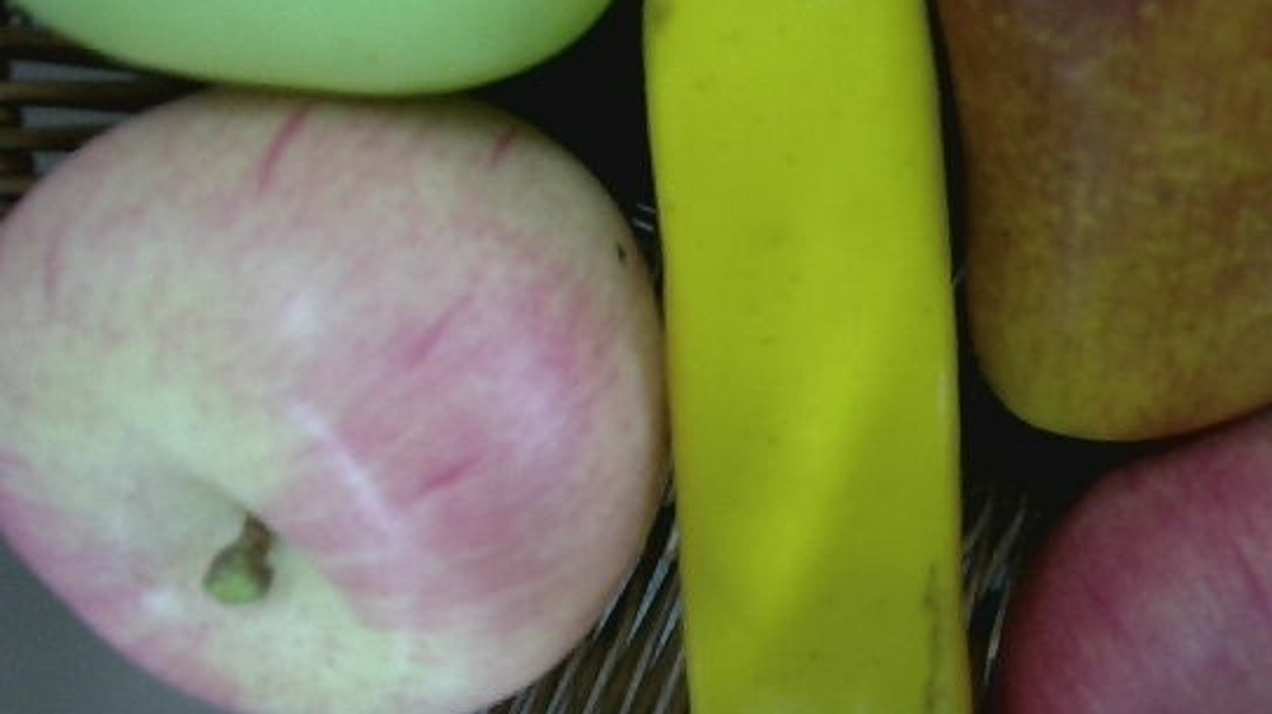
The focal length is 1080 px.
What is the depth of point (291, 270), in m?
0.111
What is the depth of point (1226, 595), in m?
0.122
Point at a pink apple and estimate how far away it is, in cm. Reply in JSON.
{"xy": [352, 333], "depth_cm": 11.1}
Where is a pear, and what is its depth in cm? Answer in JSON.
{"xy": [1221, 36], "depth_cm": 10.0}
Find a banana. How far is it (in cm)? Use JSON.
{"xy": [788, 40], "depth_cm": 10.8}
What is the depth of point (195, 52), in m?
0.113
